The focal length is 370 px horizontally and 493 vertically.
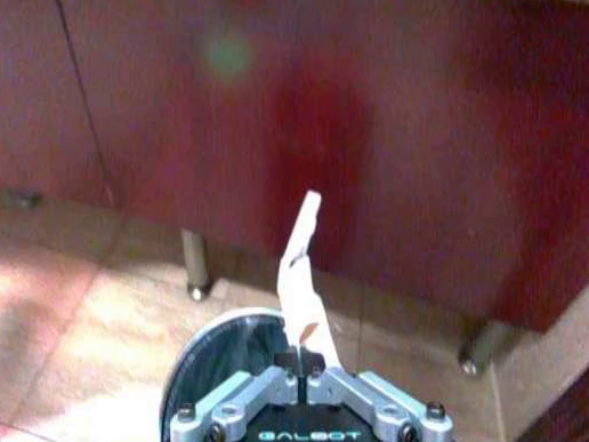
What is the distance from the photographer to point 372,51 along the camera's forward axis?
1.426ft

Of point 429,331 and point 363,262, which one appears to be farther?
point 429,331

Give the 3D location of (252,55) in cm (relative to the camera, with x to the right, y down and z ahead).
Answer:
(-5.2, -15.3, 46.2)

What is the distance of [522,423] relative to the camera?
65.1 centimetres

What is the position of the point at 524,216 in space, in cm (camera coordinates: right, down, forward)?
(30.6, -0.4, 50.6)

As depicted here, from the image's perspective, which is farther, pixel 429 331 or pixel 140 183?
pixel 429 331

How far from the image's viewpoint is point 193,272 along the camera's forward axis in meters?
0.76

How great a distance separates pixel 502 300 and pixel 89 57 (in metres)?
0.67

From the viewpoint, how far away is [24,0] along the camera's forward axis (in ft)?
1.57

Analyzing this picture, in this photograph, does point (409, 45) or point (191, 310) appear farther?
point (191, 310)

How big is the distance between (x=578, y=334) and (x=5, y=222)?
1157mm

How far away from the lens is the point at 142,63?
494 millimetres

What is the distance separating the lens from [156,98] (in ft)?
1.70

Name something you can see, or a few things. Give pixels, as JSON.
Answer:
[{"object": "packet", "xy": [304, 266]}]

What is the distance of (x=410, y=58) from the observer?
43.0cm

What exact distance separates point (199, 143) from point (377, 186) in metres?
0.26

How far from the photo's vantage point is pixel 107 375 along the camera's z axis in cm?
68.1

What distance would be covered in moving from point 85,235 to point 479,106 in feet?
2.74
